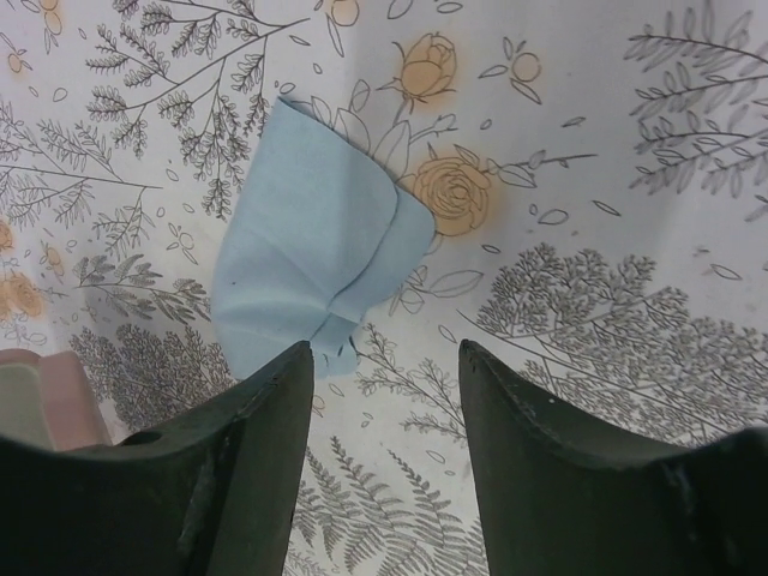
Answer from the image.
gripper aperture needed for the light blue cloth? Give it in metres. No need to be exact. 0.07 m
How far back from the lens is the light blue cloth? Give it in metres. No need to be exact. 0.18 m, roughly.
